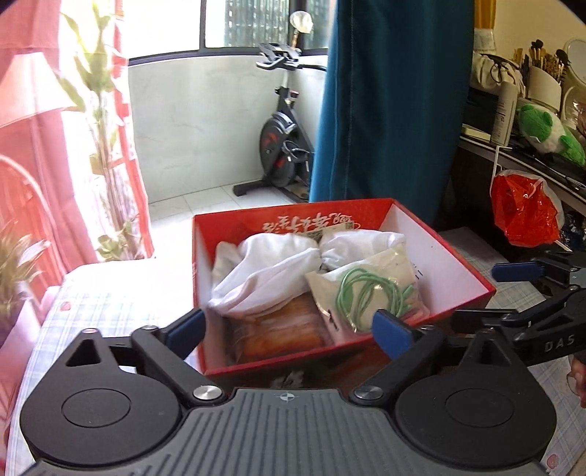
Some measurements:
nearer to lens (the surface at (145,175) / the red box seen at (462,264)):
The red box seen at (462,264)
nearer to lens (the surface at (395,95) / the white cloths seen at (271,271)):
The white cloths seen at (271,271)
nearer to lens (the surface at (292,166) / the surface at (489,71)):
The surface at (489,71)
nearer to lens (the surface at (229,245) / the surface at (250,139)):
The surface at (229,245)
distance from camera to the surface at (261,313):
26.7 cm
